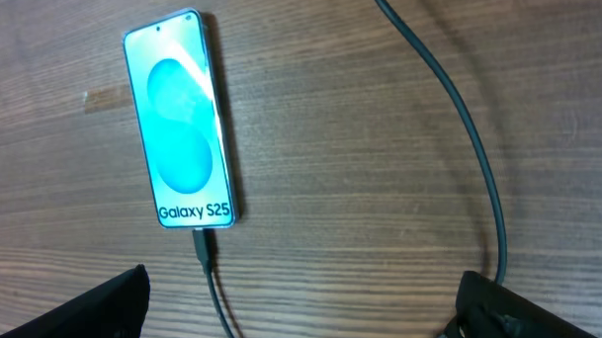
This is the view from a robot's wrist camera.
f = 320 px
**Question:** Relative to the camera, is the surface at (104,214) farther off than the surface at (527,332)? Answer in JSON.
**Answer:** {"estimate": true}

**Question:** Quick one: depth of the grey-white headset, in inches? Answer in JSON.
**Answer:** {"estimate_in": null}

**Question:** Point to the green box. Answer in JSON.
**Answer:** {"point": null}

**Question:** How far does the camera sit from the phone, in inches? Answer in JSON.
**Answer:** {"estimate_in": 9}

